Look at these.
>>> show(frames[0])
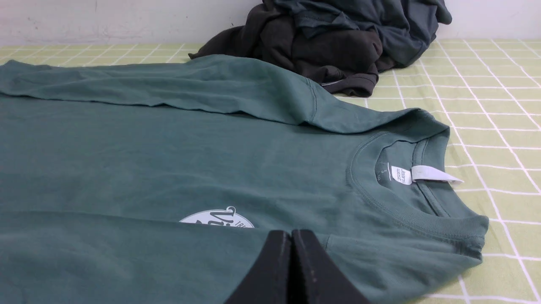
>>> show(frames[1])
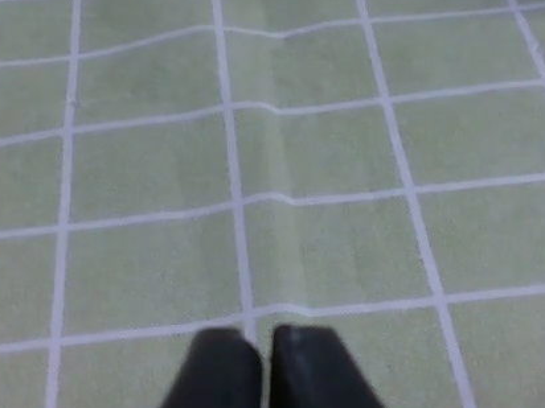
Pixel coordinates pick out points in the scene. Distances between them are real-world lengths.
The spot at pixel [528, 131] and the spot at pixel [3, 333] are 6.0 inches apart.
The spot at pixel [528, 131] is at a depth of 13.1 inches.
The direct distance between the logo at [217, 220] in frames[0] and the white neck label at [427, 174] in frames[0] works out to 7.9 inches.
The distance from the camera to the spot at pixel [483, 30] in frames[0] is 27.1 inches.
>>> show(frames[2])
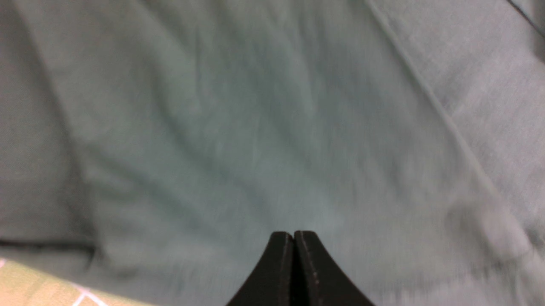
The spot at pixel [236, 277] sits 8.9 inches from the camera.
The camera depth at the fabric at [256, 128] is 9.7 inches.
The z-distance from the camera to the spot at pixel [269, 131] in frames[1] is 13.4 inches.
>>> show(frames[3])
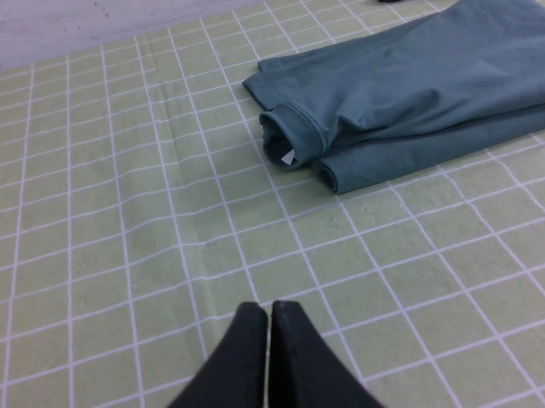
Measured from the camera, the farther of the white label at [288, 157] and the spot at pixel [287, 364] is the white label at [288, 157].
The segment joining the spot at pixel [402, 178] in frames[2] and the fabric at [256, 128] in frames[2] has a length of 3.9 inches.
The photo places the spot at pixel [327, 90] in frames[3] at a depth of 19.1 inches.
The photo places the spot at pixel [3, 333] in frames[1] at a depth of 11.6 inches.
